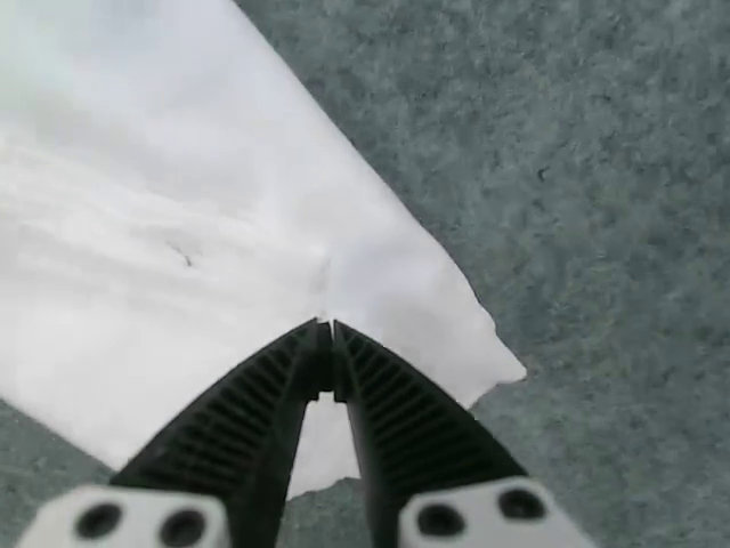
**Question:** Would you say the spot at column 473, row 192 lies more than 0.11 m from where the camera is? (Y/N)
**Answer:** Y

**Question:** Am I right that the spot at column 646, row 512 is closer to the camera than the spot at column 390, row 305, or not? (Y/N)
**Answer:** N

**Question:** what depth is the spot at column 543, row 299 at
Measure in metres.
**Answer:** 0.163 m

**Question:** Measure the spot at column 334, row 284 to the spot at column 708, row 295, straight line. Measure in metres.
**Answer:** 0.119 m

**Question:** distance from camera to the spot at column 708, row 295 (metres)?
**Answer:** 0.164 m

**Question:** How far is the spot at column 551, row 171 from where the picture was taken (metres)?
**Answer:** 0.147 m

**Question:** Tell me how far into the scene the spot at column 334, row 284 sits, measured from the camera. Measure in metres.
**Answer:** 0.156 m

